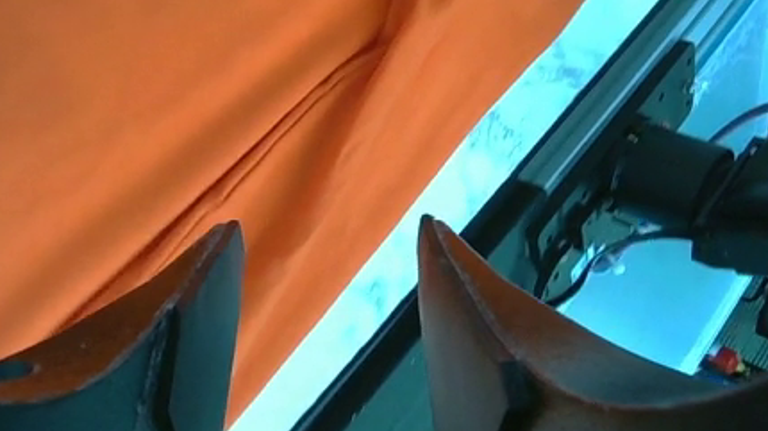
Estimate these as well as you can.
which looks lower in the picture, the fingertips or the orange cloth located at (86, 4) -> The fingertips
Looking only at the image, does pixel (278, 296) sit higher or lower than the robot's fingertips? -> Lower
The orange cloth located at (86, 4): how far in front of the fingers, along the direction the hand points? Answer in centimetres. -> 7.0 cm
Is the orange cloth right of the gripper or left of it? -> Left
